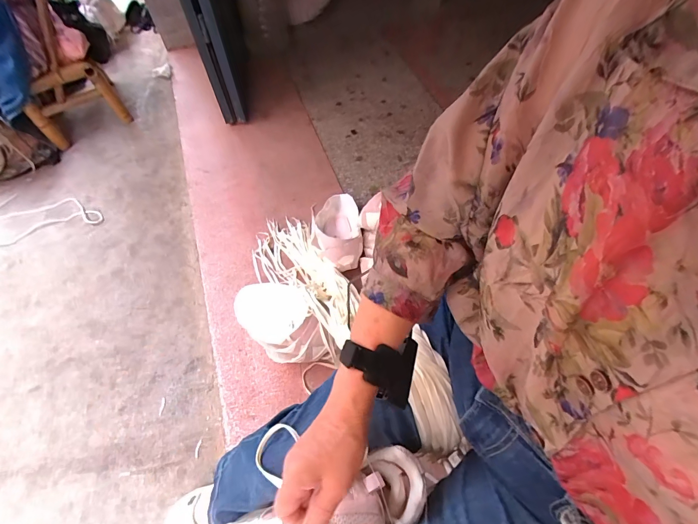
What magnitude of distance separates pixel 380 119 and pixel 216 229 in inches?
32.41

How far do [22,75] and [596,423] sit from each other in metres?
1.681

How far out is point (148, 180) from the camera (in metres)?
1.245

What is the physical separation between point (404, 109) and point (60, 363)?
1471 mm

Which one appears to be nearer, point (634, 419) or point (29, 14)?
point (634, 419)

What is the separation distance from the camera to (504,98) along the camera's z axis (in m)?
0.230

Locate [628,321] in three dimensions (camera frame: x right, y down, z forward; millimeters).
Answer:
(139, 30, 166)

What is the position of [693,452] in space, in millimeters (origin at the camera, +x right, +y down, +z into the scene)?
(151, 84, 147)

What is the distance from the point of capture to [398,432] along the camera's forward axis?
40.8 cm

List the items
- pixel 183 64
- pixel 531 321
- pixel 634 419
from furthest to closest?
pixel 183 64 > pixel 531 321 > pixel 634 419

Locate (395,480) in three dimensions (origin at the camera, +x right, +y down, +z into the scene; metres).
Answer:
(0.055, 0.257, 0.394)

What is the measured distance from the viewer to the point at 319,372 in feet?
2.793

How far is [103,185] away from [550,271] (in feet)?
4.855

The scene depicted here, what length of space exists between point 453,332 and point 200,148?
1241 millimetres

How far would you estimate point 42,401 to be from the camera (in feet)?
2.864

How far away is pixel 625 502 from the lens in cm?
20.0

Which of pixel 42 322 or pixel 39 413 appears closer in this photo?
pixel 39 413

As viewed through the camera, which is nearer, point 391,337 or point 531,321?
point 531,321

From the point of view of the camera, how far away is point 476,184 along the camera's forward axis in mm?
250

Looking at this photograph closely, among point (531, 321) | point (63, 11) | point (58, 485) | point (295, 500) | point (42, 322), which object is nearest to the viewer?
point (531, 321)

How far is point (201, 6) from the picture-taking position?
0.936 metres

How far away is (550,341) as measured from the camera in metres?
0.189

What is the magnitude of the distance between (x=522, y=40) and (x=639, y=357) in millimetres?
208
